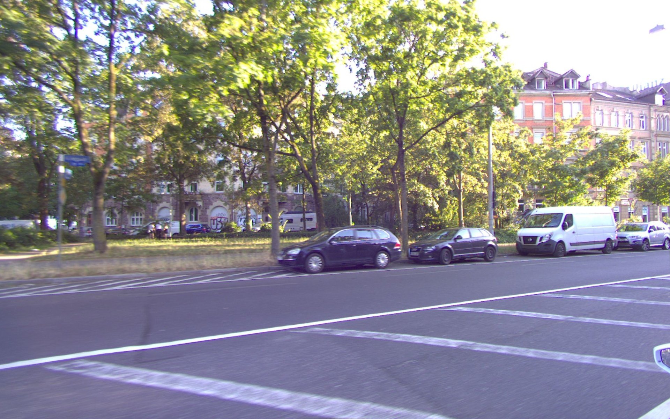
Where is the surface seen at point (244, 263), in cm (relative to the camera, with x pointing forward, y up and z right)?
(1177, -170, -319)

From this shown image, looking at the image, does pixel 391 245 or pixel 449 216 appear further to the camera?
pixel 449 216

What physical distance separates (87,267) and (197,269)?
3.08 metres

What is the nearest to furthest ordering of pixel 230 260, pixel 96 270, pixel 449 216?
pixel 96 270
pixel 230 260
pixel 449 216

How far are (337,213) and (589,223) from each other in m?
29.1

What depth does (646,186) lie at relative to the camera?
2654 cm

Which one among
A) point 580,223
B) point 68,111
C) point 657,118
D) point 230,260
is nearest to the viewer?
point 230,260

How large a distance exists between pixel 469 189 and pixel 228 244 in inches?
794

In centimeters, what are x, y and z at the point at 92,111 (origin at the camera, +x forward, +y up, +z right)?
(1467, 412, -1046)

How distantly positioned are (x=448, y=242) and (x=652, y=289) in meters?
6.68

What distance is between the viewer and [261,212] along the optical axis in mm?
45493

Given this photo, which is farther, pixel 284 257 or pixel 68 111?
pixel 68 111

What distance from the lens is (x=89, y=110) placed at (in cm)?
1451

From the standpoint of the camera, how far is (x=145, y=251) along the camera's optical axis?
46.2 feet

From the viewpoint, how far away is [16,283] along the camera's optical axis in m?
8.43

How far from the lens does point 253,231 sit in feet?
92.9

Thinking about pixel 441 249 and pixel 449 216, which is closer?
pixel 441 249

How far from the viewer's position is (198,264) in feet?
37.0

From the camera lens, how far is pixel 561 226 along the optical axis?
16.6 m

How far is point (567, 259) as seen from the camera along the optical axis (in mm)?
13084

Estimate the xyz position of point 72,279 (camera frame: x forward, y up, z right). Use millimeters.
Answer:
(9059, -1705, -6989)

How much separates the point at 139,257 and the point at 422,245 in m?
10.8

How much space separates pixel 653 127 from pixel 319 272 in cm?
5410
